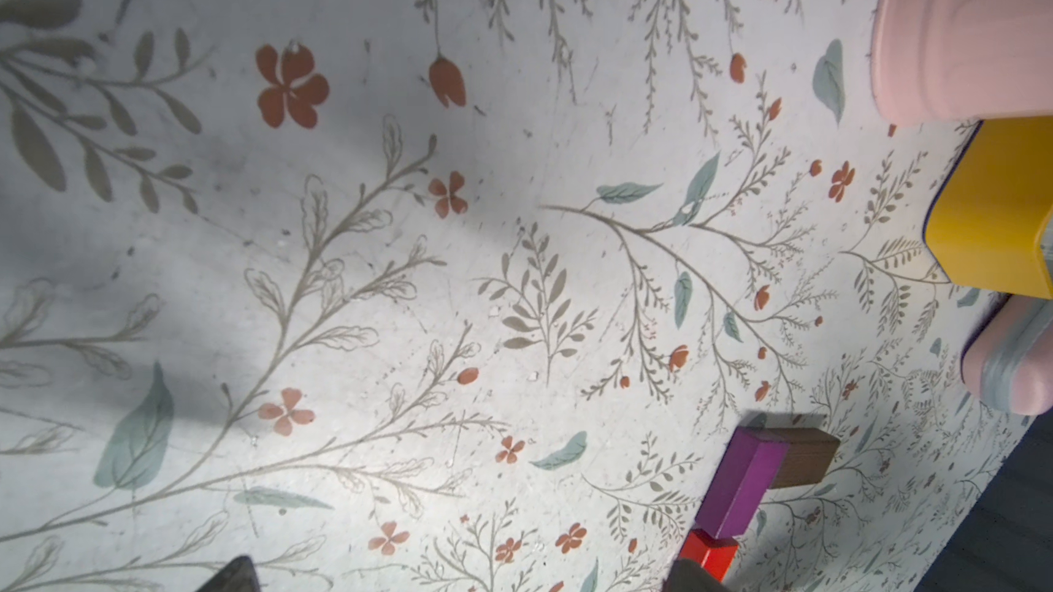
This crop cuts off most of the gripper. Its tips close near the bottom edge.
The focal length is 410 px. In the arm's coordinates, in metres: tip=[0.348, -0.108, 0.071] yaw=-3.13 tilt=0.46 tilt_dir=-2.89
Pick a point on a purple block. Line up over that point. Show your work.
Purple block: pixel (754, 455)
Spot straight below the gripper: (397, 450)
Gap right in the image ≈ 0.183 m
Gap up in the image ≈ -0.046 m
Image right, in the arm's axes = (cos(yaw), sin(yaw)) = (cos(-3.13), sin(-3.13)) = (-1.000, -0.012)
Image up, in the arm's axes = (-sin(yaw), cos(yaw)) = (0.012, -1.000)
Move = gap right × image right + gap up × image up = 0.183 × (-1.000, -0.012) + (-0.046) × (0.012, -1.000) = (-0.184, 0.044) m
New position = tip + move = (0.348, -0.108) + (-0.184, 0.044) = (0.164, -0.064) m
Distance to move = √((-0.184)² + 0.044²) = 0.189 m
Lined up before the move (within 0.02 m)? 0.189 ≥ 0.02, so no
